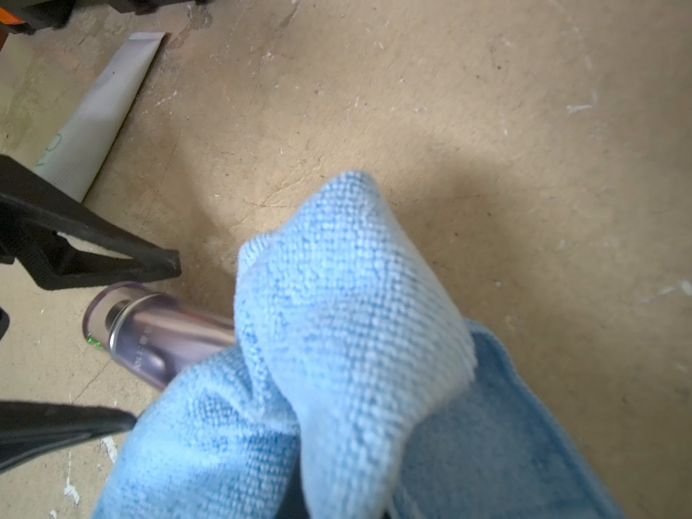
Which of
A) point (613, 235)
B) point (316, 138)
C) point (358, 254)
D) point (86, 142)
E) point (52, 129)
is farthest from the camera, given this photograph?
point (52, 129)

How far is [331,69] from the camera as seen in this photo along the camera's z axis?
0.15 m

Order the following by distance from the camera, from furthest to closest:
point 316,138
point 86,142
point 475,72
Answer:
1. point 86,142
2. point 316,138
3. point 475,72

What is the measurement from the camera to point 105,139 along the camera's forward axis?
200mm

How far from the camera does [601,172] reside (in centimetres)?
10.2

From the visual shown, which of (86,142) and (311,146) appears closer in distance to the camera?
(311,146)

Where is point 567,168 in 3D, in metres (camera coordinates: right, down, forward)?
(0.076, -0.029, 0.105)

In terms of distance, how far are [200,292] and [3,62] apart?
0.45 metres

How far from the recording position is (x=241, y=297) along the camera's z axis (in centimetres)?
7.4

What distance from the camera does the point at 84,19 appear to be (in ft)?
0.87

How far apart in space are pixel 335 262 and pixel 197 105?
0.18 m

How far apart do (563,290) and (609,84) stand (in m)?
0.07

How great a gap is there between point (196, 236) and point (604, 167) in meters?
0.18

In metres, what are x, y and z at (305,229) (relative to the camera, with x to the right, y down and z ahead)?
(-0.010, -0.007, 0.068)

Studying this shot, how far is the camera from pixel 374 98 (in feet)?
0.45

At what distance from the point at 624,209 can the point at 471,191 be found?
0.04 meters

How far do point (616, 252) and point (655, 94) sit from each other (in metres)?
0.05

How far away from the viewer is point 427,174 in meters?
0.12

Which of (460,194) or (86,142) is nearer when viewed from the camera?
(460,194)

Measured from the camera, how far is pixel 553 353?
9.7 cm

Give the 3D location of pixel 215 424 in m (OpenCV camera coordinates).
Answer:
(-0.038, 0.044, 0.082)

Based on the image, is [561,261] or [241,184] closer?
[561,261]

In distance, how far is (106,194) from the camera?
0.659ft
